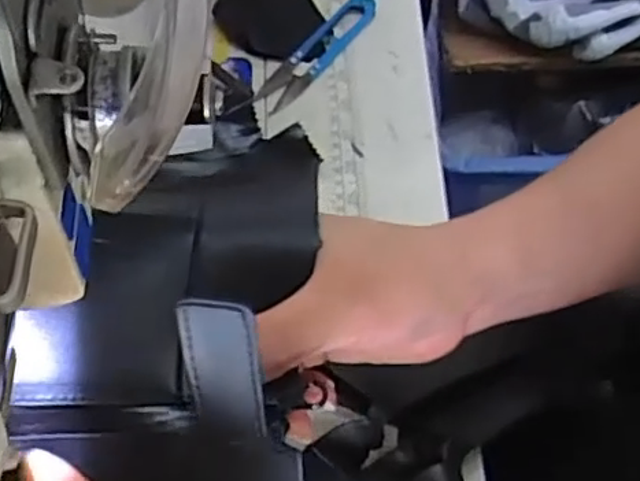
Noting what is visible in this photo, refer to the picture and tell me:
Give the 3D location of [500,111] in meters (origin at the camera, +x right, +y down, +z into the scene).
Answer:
(0.199, -0.142, 0.857)

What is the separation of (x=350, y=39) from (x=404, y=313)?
32.6cm

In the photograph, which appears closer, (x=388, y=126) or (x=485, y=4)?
(x=388, y=126)

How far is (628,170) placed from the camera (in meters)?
0.375

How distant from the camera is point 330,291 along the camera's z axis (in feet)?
0.887

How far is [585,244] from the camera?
0.348m

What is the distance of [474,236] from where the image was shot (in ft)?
1.042

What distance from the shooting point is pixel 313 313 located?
26.4 cm

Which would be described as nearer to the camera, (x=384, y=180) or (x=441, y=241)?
(x=441, y=241)

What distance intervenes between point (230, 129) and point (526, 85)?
46.4 cm

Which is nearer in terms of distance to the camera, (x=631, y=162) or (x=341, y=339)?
(x=341, y=339)

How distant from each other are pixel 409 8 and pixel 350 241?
13.11 inches

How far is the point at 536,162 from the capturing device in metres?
0.699

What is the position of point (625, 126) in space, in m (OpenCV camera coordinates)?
(0.157, -0.059, 0.401)

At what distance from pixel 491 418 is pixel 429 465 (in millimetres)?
39

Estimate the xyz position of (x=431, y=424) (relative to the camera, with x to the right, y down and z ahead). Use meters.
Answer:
(0.057, 0.095, 0.404)

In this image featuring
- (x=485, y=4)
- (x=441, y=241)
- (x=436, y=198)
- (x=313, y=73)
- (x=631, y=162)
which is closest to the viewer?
(x=441, y=241)

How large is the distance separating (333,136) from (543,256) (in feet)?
0.722

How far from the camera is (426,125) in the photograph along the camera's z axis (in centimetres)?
52.0

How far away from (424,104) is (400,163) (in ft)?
0.160

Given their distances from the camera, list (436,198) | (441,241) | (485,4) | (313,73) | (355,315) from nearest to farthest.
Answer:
(355,315) < (441,241) < (436,198) < (313,73) < (485,4)

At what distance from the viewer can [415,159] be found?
1.675 feet

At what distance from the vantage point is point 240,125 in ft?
1.637
